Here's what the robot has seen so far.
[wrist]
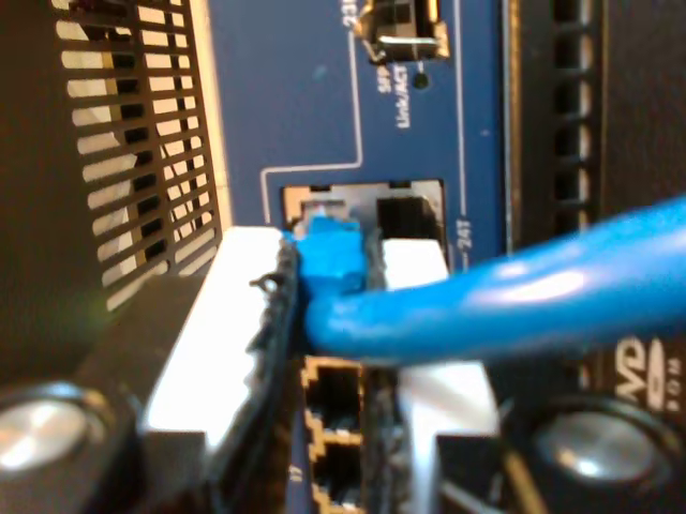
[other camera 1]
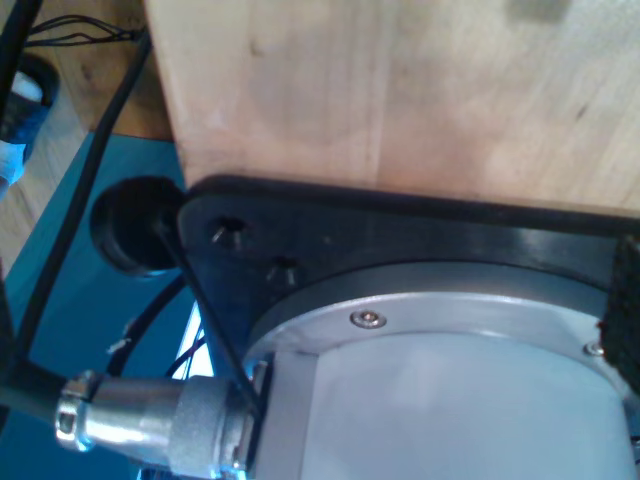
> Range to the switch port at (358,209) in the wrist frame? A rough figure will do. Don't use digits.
Eleven centimetres.
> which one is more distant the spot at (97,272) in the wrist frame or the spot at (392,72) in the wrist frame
The spot at (97,272) in the wrist frame.
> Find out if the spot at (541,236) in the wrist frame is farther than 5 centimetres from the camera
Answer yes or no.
Yes.
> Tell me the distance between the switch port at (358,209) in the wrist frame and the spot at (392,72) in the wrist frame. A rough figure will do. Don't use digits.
Two centimetres.
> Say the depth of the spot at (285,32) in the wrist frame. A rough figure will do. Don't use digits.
Ten centimetres.
